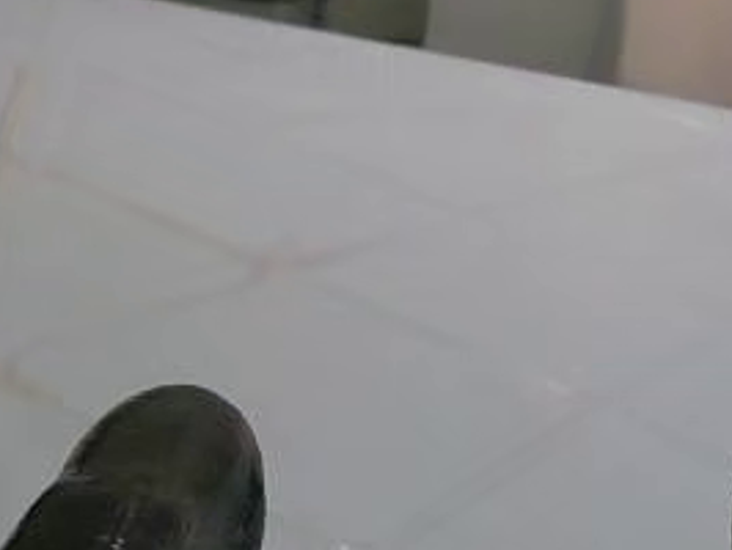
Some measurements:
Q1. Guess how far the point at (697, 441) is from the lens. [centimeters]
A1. 33.5 cm.

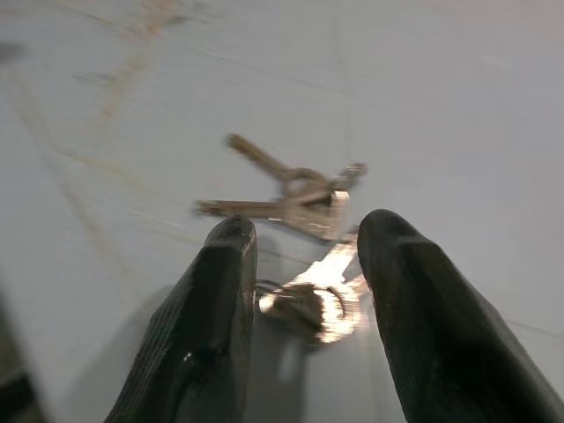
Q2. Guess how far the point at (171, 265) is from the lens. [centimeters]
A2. 12.1 cm.

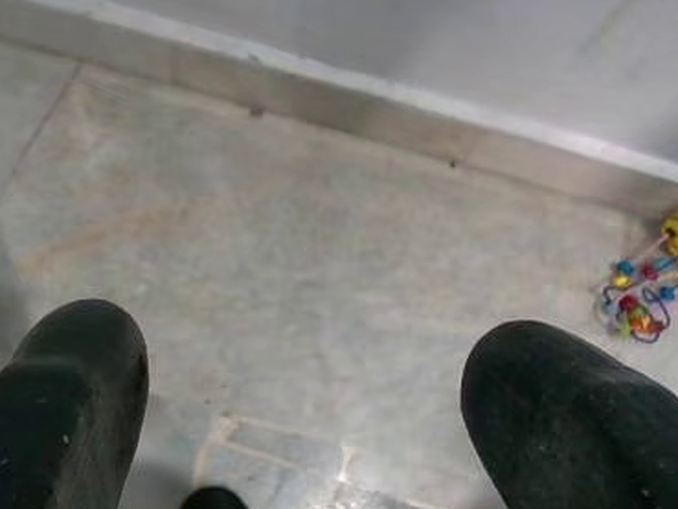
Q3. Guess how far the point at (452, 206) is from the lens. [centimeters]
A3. 75.1 cm.

